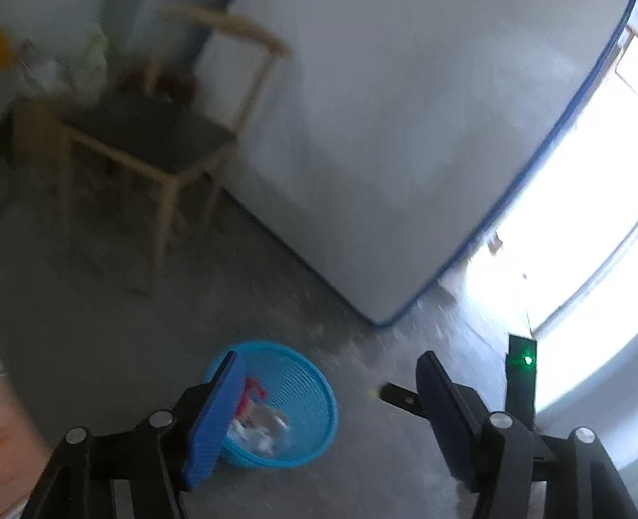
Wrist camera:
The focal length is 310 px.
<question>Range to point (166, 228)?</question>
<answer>0.630 meters</answer>
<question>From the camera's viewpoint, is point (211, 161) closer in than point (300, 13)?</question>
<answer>Yes</answer>
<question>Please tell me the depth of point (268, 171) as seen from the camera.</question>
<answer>1.166 meters</answer>
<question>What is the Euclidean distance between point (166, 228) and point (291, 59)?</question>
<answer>0.807 meters</answer>
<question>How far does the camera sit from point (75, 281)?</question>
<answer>0.667 meters</answer>
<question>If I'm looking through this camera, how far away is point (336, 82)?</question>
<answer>0.955 meters</answer>
